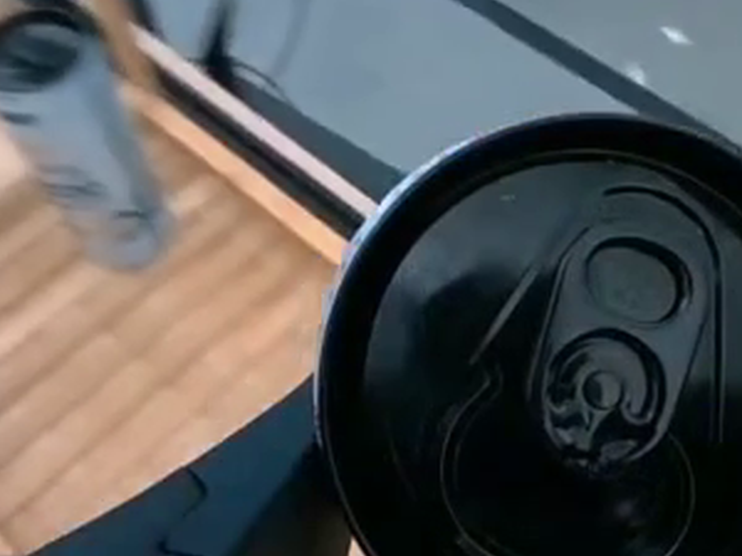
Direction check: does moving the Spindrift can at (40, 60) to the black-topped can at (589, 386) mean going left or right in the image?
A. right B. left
A
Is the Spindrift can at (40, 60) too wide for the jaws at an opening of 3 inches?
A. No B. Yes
A
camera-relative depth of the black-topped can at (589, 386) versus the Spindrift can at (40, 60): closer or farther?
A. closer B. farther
A
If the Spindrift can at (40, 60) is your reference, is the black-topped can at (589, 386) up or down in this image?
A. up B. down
B
